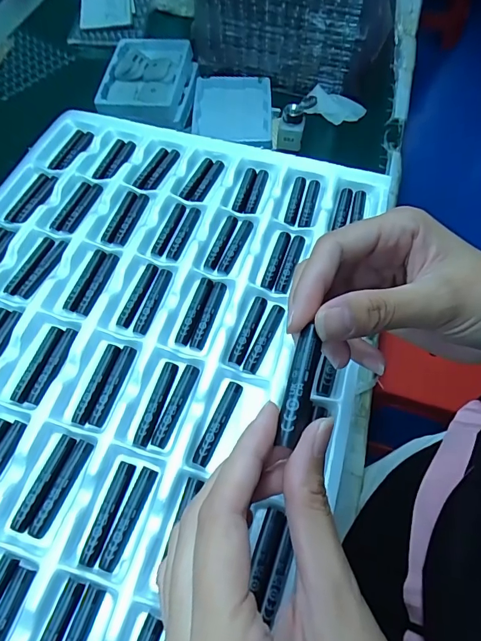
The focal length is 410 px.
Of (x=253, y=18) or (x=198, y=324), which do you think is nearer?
(x=198, y=324)

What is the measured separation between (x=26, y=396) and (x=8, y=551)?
8.8 centimetres

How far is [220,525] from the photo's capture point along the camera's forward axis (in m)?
0.133

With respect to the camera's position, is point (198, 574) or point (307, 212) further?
point (307, 212)

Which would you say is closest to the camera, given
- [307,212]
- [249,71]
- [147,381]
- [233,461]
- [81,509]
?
[233,461]

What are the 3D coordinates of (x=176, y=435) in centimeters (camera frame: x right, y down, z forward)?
(-3.9, 7.0, 25.2)

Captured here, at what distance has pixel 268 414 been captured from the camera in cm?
16.2

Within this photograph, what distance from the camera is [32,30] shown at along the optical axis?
1.040 meters

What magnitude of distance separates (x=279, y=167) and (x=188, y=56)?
2.488ft

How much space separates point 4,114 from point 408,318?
1.052m

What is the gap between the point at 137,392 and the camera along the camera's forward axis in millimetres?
264

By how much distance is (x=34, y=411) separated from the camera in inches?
10.18

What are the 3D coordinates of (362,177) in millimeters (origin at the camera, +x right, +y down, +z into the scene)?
(107, -125, 361)

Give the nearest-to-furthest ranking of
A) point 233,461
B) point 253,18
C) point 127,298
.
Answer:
point 233,461
point 127,298
point 253,18

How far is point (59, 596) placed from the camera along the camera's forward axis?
21.5cm

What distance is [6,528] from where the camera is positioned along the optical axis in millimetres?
229

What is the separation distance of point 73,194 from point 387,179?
27.1 centimetres

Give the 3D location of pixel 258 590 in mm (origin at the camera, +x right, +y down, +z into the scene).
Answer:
(10, 142, 217)

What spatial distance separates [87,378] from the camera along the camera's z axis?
272mm

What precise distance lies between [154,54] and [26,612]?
1.018 m

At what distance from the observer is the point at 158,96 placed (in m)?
0.867

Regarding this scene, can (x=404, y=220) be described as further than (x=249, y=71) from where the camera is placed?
No

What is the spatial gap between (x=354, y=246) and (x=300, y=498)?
115mm
